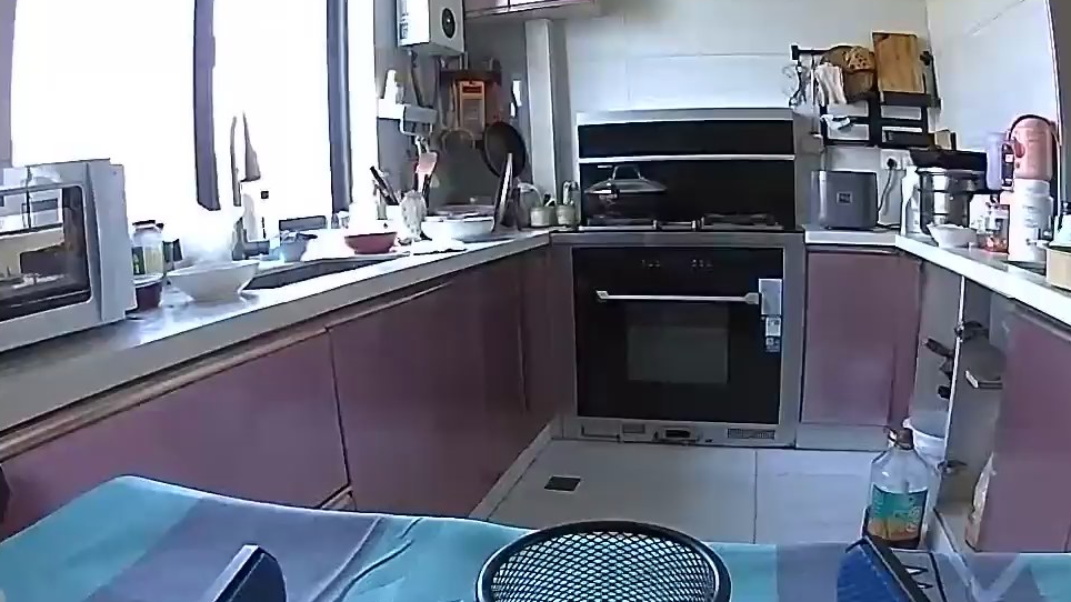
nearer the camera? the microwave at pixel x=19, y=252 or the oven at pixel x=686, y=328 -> The microwave.
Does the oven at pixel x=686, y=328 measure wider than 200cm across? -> No.
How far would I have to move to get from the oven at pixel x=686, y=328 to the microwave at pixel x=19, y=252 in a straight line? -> 205.2cm.
